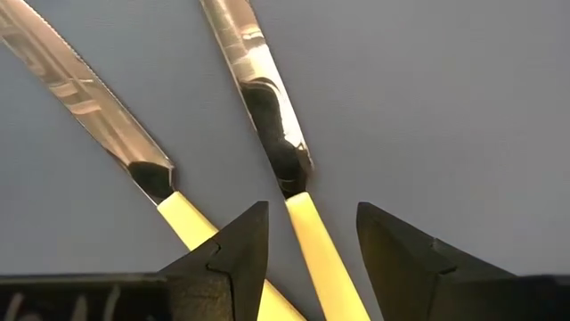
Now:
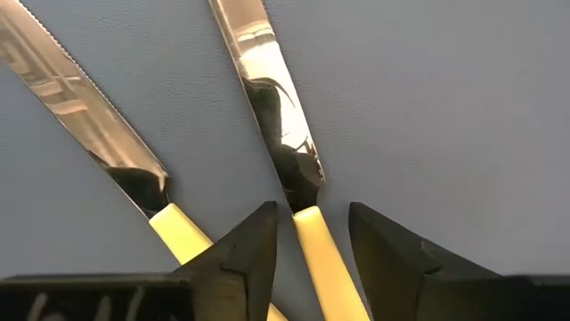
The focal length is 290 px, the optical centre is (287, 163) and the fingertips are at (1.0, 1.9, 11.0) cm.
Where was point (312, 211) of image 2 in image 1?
[303, 197]
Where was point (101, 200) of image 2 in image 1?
[116, 190]
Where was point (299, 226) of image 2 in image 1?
[292, 211]
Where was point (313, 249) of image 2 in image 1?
[305, 235]
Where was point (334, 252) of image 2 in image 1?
[327, 240]
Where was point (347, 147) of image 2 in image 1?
[335, 137]
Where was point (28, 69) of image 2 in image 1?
[45, 72]
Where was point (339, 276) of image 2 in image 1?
[334, 267]
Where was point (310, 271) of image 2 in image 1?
[305, 259]
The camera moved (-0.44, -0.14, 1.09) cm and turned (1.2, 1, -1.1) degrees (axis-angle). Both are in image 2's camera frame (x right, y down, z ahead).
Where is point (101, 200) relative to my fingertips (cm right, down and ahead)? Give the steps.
In image 1: (116, 190)
Lens distortion: small
Without the rotation = (116, 190) rotated by (-1.2, -1, 1.1) degrees = (108, 193)
Disparity in x = 108 - 101 = 7 px, too small to triangulate
Estimated depth ≈ 10.7 cm
Right of the camera = (x - centre x) * depth / focal length = (101 - 287) * 10.7 / 290 = -6.9 cm
Down from the camera = (y - centre y) * depth / focal length = (200 - 163) * 10.7 / 290 = 1.4 cm
Offset = (right, down, depth) - fingertips = (-6.9, 1.4, 10.7) - (1.0, 1.9, 11.0) = (-7.9, -0.5, -0.3) cm
If I closed now, would that point be between the fingertips? no
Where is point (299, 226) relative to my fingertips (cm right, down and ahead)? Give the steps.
In image 1: (292, 211)
Lens distortion: small
Without the rotation = (292, 211) rotated by (-1.2, -1, 1.1) degrees = (286, 217)
Disparity in x = 286 - 299 = -13 px
Pixels from centre = 286 - 287 = -1 px
Depth = (focal length * move right - pixels from centre * move ahead) / disparity = (290 * (-0.44) - (-1) * 1.09) / (-13) = (-127.6 - (-1.09)) / (-13) = -126.51 / (-13) = 9.7 cm
Right of the camera = (x - centre x) * depth / focal length = (299 - 287) * 9.7 / 290 = 0.4 cm
Down from the camera = (y - centre y) * depth / focal length = (226 - 163) * 9.7 / 290 = 2.1 cm
Offset = (right, down, depth) - fingertips = (0.4, 2.1, 9.7) - (1.0, 1.9, 11.0) = (-0.6, 0.2, -1.3) cm
If I closed now, would that point be between the fingertips? yes
